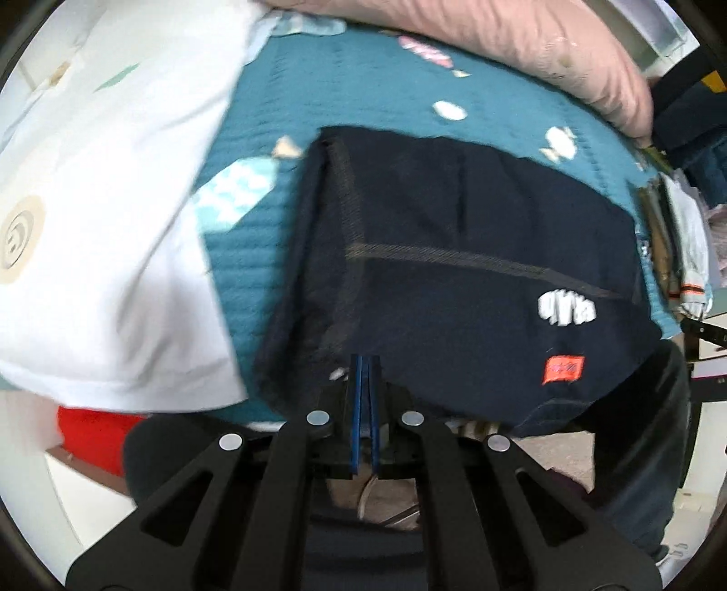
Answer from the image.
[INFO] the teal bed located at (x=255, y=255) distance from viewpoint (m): 0.22
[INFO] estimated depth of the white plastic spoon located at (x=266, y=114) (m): not in the image
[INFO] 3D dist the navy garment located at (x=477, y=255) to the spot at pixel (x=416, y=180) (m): 0.09
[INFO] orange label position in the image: (x=562, y=369)
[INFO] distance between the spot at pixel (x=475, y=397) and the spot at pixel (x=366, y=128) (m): 0.27
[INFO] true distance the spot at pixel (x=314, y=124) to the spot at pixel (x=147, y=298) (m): 0.23
